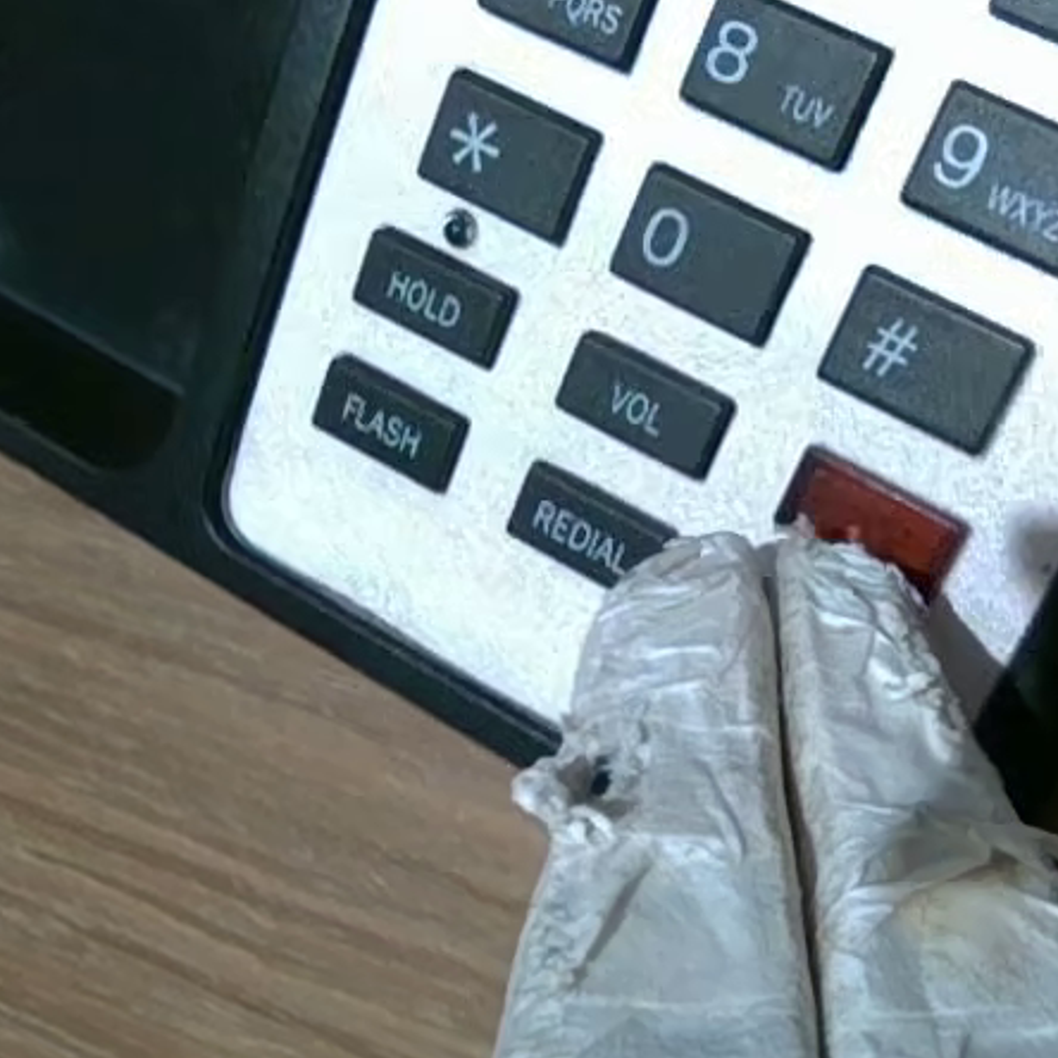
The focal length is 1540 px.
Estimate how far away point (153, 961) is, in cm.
19.2
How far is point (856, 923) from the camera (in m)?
0.086
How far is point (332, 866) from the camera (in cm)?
18.2
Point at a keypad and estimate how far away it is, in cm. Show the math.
Location: (778, 67)
Endpoints: (701, 39), (867, 112)
Size in pixels = sqrt((867 - 701)^2 + (112 - 39)^2) = 181 px
True size ≈ 1.5 cm
Depth = focal length * true size / size in pixels = 1540 * 1.5 / 181 = 12.8 cm
